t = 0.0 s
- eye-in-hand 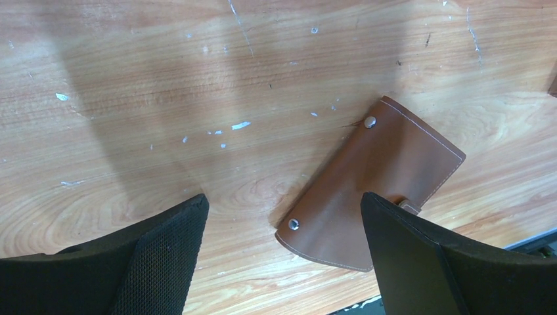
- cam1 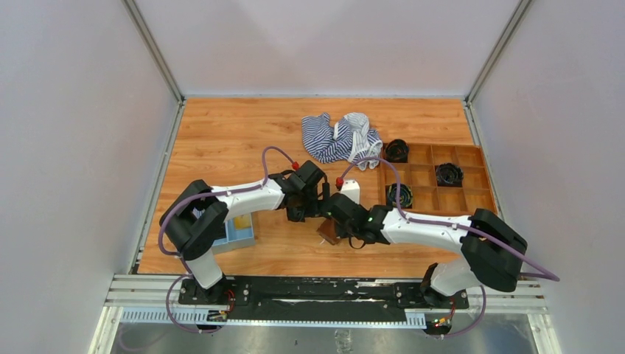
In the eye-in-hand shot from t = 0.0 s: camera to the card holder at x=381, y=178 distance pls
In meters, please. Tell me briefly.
About 0.158 m.
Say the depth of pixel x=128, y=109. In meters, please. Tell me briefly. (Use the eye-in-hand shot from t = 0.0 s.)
0.114 m, roughly.
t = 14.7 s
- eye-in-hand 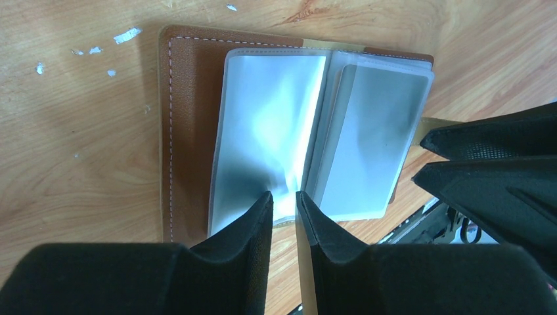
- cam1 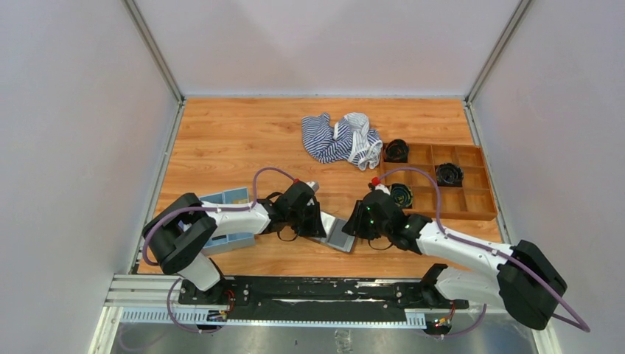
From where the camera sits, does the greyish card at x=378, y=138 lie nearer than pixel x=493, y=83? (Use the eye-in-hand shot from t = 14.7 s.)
yes
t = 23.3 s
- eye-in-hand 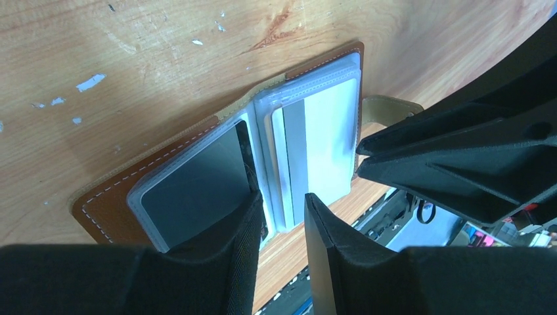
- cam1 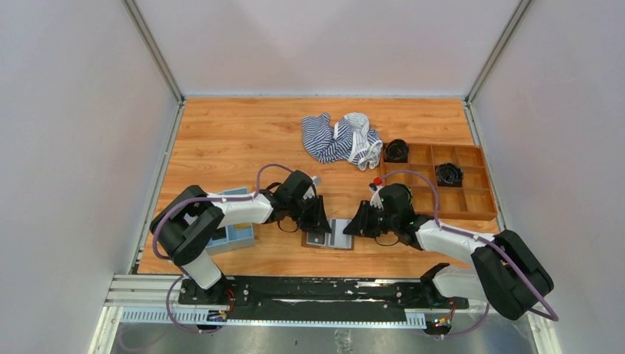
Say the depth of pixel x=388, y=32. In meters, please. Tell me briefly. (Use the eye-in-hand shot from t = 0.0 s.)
Depth: 0.132 m.
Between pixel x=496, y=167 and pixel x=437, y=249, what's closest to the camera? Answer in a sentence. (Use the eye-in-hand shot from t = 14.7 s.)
Pixel x=437, y=249 is nearer the lens.
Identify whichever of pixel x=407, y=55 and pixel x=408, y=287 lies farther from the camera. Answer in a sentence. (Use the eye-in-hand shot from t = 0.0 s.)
I think pixel x=407, y=55.
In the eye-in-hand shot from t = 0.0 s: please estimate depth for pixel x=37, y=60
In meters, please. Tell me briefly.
About 0.096 m.
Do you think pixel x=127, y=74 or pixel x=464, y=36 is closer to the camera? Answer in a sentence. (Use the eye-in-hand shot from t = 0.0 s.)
It's pixel x=127, y=74.
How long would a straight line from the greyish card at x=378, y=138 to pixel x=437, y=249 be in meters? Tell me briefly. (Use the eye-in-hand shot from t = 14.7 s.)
Approximately 0.128 m.
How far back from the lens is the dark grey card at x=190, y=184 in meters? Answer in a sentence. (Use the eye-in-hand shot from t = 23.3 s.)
The camera is 0.117 m from the dark grey card at x=190, y=184.
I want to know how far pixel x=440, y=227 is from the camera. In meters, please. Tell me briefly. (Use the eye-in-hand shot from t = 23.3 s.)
Looks like 0.604 m.
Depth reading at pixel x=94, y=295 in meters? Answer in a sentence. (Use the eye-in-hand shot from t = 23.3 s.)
It's about 0.030 m away.
